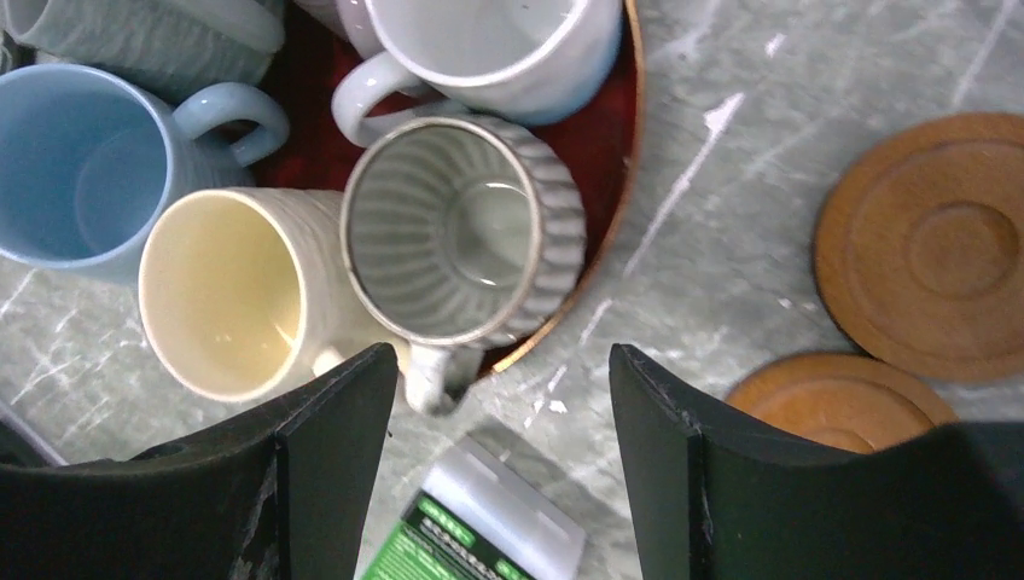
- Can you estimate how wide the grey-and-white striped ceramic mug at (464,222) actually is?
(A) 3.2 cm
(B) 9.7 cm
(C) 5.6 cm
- B
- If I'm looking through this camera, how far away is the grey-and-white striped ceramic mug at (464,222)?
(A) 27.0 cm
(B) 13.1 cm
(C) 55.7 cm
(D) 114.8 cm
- A
